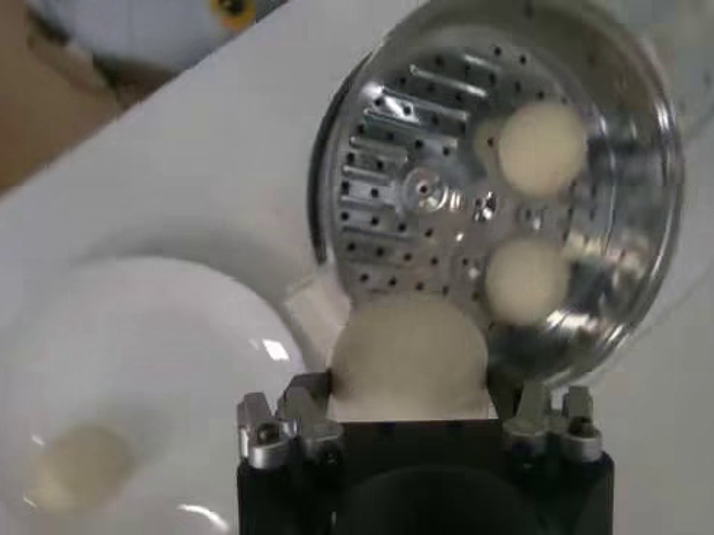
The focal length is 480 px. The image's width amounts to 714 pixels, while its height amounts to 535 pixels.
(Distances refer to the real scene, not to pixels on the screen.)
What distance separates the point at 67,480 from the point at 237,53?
46.6 cm

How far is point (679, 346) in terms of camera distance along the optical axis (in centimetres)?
61.5

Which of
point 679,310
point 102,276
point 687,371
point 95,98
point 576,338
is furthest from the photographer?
point 95,98

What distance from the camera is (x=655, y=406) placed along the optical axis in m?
0.595

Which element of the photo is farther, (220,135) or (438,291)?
(220,135)

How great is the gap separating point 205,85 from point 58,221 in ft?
0.632

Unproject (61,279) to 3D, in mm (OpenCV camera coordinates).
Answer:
(-273, 12, 467)

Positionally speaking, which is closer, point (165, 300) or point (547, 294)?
point (547, 294)

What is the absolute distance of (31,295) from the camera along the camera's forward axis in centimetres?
48.1

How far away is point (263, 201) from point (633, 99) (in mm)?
360

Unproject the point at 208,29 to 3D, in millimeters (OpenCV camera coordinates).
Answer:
(-280, -453, 943)

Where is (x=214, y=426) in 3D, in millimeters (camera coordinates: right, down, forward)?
(-155, 175, 537)

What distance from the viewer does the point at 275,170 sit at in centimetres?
51.9

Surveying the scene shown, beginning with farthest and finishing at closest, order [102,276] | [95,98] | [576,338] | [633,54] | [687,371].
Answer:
[95,98]
[687,371]
[102,276]
[576,338]
[633,54]

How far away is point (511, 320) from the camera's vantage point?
1.325 ft

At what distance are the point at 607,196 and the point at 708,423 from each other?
43.0 centimetres

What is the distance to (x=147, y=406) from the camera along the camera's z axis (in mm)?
520

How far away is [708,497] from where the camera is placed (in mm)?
651

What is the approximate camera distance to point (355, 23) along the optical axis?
51.6 cm

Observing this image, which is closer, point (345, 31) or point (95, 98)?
point (345, 31)

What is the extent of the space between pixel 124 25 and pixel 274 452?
3.328 ft

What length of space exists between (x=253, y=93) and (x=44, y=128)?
33.72 inches

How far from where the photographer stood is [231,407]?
537 mm
